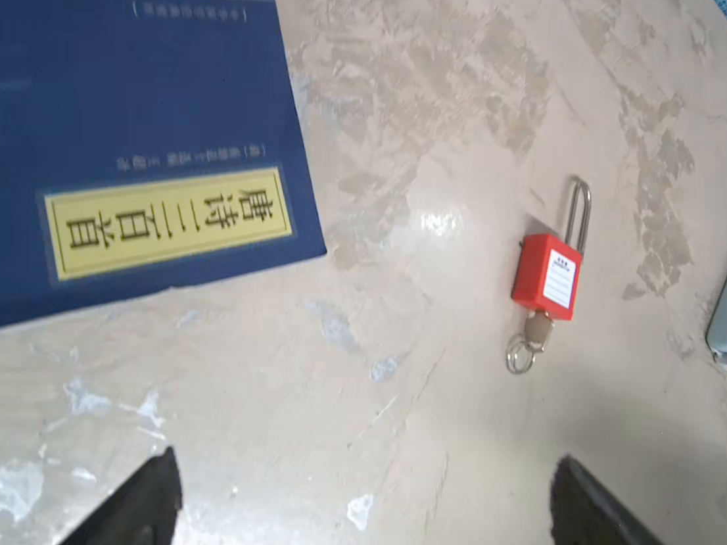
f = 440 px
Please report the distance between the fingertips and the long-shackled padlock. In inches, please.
8.8 in.
